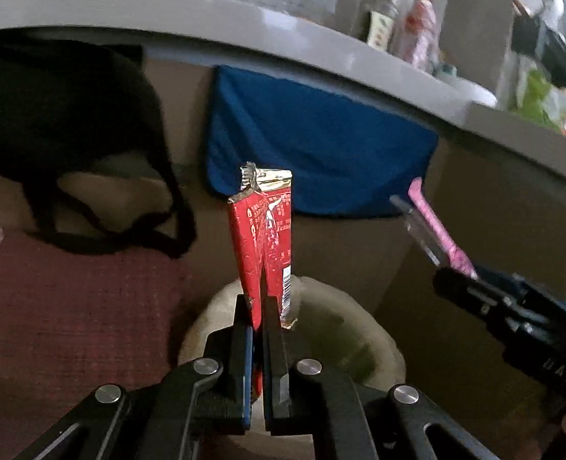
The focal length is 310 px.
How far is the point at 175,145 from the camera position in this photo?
0.35 meters

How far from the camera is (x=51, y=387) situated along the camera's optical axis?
184mm

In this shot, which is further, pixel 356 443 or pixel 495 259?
pixel 495 259

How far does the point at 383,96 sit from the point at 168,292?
392 millimetres

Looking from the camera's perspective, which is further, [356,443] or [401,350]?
[401,350]

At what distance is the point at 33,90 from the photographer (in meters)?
0.24

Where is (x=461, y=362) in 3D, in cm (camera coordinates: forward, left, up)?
(41.2, -29.0, -21.2)

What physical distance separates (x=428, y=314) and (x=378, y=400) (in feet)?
1.66

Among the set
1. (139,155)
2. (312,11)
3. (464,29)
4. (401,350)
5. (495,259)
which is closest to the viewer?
(139,155)

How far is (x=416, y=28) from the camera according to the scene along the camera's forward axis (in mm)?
573

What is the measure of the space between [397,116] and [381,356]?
32.4 centimetres

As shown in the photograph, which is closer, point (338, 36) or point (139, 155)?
point (338, 36)

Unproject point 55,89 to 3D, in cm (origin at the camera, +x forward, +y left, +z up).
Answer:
(25.2, 24.7, 15.5)

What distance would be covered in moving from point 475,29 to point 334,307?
801 mm

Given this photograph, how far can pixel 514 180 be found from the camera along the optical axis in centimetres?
36.4

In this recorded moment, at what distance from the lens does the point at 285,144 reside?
0.38 metres

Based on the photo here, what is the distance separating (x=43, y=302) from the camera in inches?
9.98

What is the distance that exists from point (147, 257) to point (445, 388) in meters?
0.51

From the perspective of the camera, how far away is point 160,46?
0.955ft

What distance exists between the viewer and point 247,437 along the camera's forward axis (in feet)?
0.75

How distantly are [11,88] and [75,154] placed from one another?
12.1 cm

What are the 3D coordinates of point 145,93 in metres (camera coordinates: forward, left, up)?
(0.264, 0.133, 0.134)

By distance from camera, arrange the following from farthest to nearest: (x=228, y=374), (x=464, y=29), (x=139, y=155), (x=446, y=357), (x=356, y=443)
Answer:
1. (x=464, y=29)
2. (x=446, y=357)
3. (x=139, y=155)
4. (x=228, y=374)
5. (x=356, y=443)
